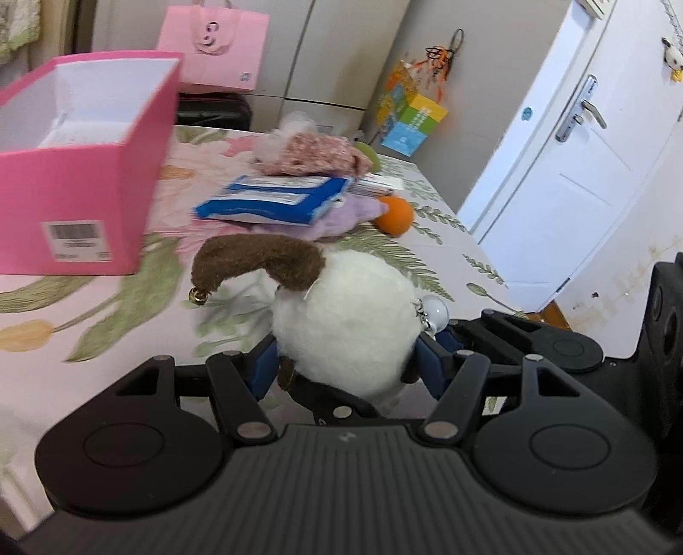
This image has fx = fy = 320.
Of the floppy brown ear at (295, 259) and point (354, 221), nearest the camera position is the floppy brown ear at (295, 259).
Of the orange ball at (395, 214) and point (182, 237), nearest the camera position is point (182, 237).
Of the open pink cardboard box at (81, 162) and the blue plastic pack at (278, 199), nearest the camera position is the open pink cardboard box.
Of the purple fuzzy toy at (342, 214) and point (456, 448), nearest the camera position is point (456, 448).
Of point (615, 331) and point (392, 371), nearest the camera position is point (392, 371).
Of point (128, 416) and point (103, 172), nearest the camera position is point (128, 416).
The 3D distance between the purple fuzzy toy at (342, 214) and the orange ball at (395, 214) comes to 6.2 centimeters.
